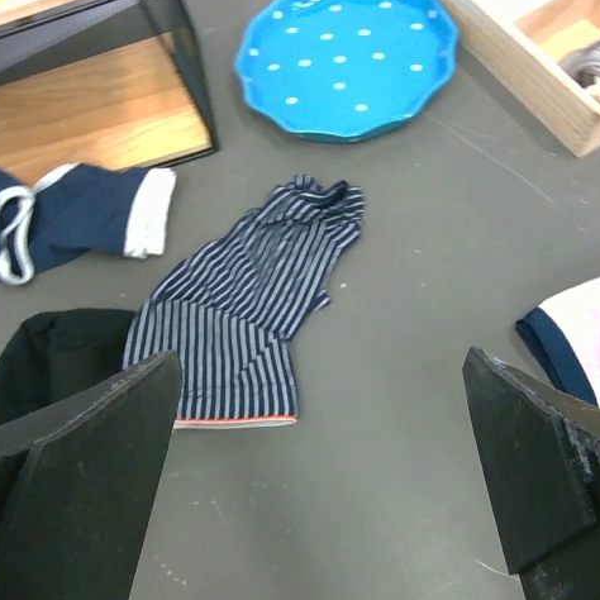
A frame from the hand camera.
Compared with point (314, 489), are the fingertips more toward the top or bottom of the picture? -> top
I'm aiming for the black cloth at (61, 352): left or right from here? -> left
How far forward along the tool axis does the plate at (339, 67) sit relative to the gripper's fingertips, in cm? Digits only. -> 37.1
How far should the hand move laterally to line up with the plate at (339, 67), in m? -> right 0.017
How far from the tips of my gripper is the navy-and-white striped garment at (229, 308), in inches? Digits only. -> 9.0
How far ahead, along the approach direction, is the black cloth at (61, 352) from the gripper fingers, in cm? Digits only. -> 9.5
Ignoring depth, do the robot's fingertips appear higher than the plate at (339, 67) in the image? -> no
